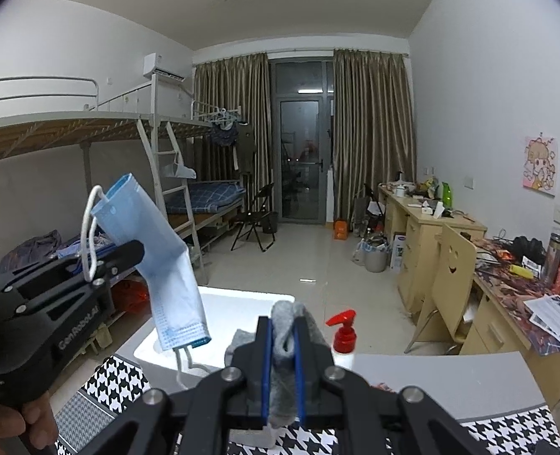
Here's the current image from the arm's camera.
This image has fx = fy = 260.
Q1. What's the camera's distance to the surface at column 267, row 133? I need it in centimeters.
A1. 362.3 cm.

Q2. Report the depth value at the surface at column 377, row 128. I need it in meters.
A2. 3.267 m.

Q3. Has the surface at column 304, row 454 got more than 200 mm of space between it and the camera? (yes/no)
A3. Yes.

